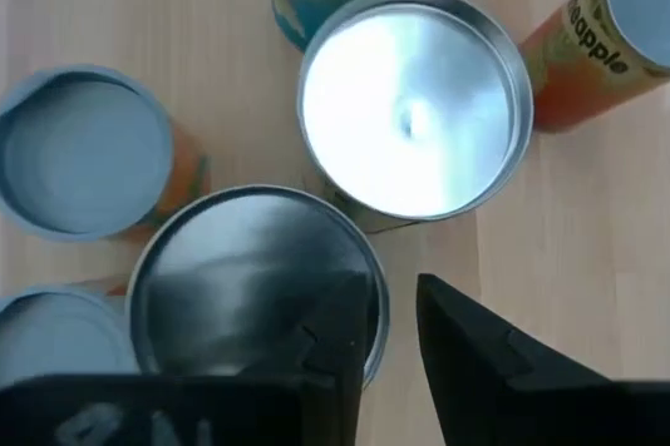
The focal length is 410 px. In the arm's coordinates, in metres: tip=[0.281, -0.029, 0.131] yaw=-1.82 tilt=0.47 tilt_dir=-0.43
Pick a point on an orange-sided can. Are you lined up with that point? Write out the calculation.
Orange-sided can: pixel (615, 44)
Where the gripper would land: (347, 274)
Gap right in the picture ≈ 0.111 m
Gap up in the picture ≈ 0.104 m
Picture right, in the arm's axes = (cos(yaw), sin(yaw)) = (cos(-1.82), sin(-1.82)) = (-0.247, -0.969)
Picture up, in the arm's axes = (-sin(yaw), cos(yaw)) = (0.969, -0.247)
Move = gap right × picture right + gap up × picture up = 0.111 × (-0.247, -0.969) + 0.104 × (0.969, -0.247) = (0.073, -0.133) m
Goal = tip + move = (0.281, -0.029) + (0.073, -0.133) = (0.354, -0.162) m
Distance to move = √(0.073² + (-0.133)²) = 0.152 m
Lined up (within 0.02 m)? 0.152 ≥ 0.02, so no
